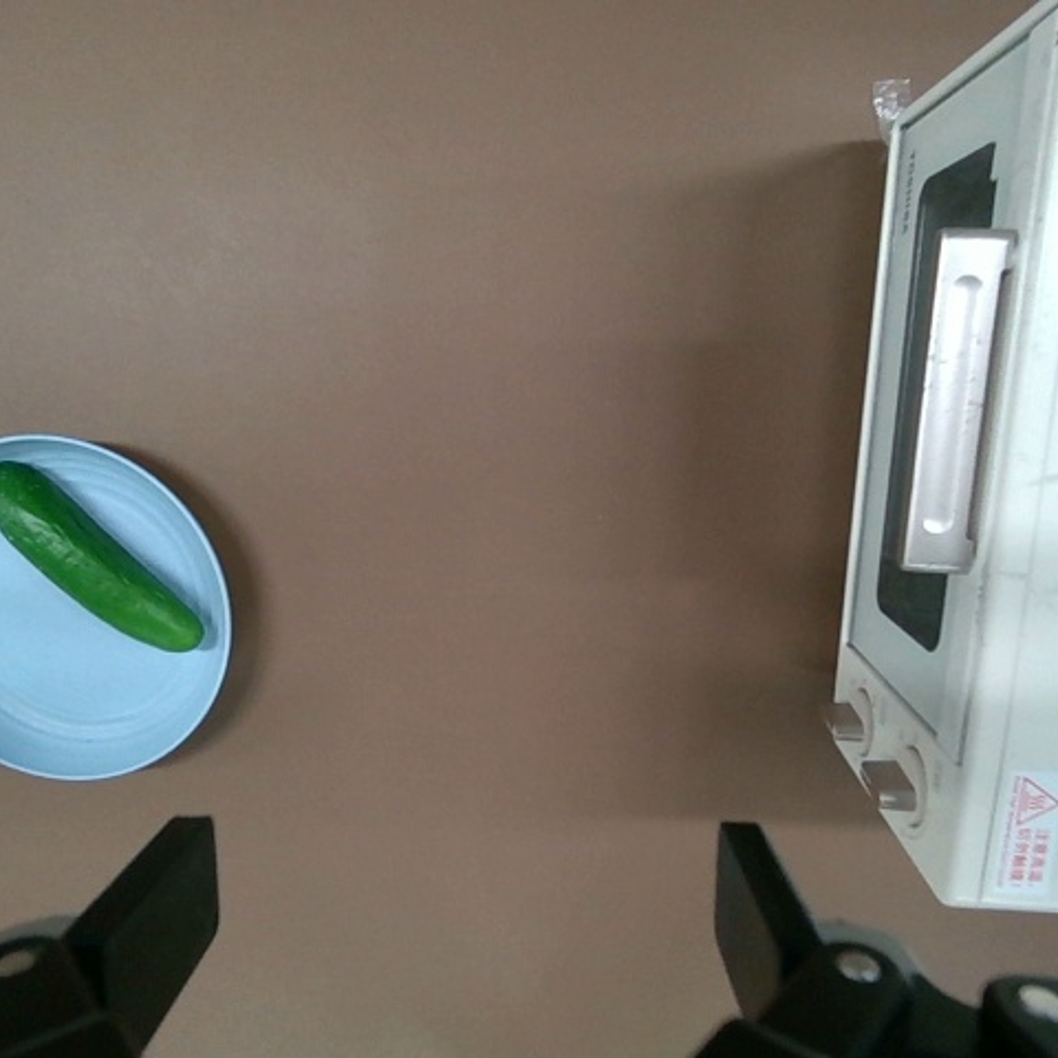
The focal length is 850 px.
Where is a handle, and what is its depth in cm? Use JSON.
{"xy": [935, 545], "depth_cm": 34.0}
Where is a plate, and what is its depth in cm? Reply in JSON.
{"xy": [29, 677], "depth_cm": 55.7}
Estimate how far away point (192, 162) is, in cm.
50.1
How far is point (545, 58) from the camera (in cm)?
48.5
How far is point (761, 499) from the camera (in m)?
0.527
